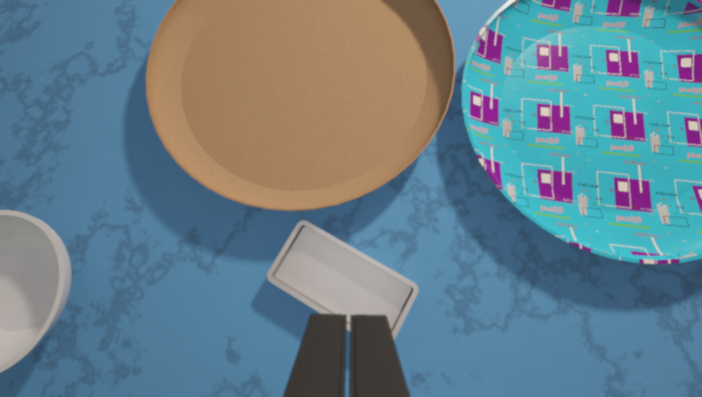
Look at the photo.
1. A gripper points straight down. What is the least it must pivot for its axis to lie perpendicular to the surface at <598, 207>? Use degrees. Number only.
3
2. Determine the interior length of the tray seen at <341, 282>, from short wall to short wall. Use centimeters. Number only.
8
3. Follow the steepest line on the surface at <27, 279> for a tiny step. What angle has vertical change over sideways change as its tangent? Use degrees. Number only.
0
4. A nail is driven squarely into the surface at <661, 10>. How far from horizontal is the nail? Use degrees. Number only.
67
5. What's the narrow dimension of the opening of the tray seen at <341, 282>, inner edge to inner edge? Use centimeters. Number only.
4
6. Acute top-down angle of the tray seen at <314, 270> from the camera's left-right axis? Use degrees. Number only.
30
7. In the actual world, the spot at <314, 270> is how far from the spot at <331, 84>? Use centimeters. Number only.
14
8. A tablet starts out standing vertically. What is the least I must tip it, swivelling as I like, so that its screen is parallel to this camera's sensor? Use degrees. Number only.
77
